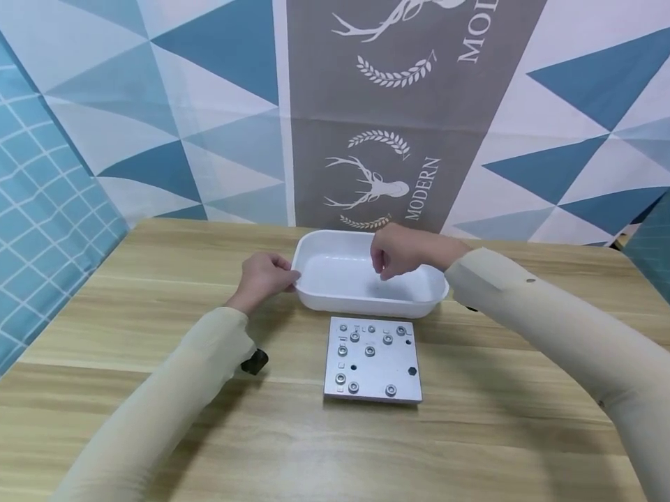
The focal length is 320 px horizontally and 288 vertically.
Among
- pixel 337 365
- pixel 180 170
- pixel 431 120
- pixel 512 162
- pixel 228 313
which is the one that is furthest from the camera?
pixel 180 170

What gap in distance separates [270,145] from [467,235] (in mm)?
427

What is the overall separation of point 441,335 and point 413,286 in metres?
0.101

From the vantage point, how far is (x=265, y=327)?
49.1 cm

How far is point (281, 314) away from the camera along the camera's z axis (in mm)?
512

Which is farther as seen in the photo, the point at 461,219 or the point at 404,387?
the point at 461,219

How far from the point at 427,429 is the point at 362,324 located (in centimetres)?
16.0

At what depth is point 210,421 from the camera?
15.24 inches

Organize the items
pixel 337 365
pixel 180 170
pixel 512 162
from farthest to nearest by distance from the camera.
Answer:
1. pixel 180 170
2. pixel 512 162
3. pixel 337 365

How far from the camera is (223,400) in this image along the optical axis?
408mm

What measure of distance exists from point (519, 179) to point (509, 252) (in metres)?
0.171

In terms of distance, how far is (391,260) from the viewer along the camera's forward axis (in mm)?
425

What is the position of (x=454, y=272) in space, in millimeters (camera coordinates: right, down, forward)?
(129, 26, 350)

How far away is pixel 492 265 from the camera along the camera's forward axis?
335 mm

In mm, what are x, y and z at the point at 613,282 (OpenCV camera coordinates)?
(499, 63, 583)

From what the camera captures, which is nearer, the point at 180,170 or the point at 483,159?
the point at 483,159

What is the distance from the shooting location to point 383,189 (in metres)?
0.589

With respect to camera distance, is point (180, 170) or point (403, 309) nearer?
point (403, 309)

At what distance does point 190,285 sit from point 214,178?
8.71 inches

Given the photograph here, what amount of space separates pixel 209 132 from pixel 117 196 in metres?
0.240

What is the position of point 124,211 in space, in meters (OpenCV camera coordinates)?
(-0.417, -0.087, 0.640)

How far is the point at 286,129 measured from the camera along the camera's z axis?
20.10 inches

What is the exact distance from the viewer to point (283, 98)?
473mm
